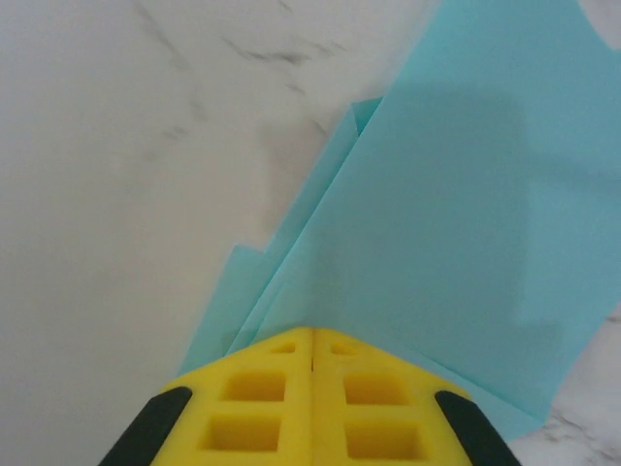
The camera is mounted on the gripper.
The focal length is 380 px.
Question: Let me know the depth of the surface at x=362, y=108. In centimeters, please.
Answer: 8.9

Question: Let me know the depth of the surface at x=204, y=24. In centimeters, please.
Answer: 7.7

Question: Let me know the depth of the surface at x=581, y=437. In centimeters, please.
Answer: 12.7

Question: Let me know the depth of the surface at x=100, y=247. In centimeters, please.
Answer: 7.8

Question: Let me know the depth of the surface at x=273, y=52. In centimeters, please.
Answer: 8.2

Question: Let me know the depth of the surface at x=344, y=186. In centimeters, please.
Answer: 9.0

